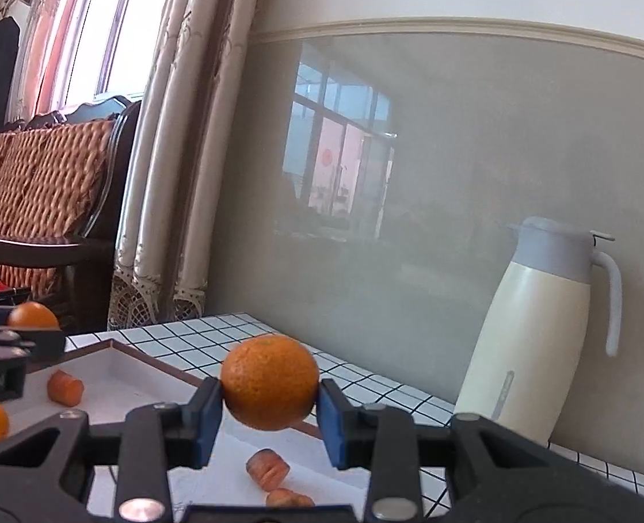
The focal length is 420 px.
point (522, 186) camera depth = 546 mm
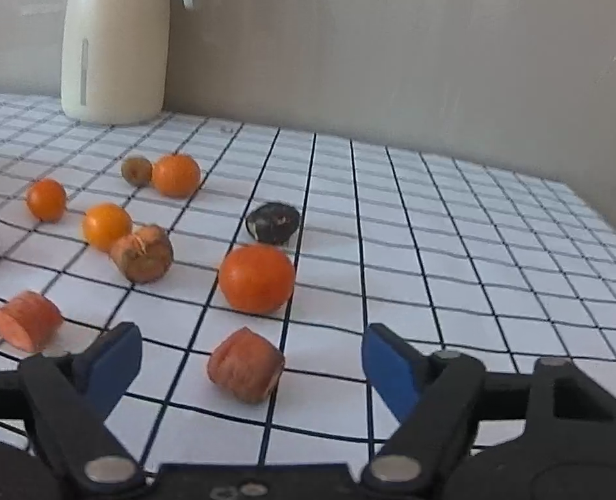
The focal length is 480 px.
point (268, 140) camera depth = 577 mm
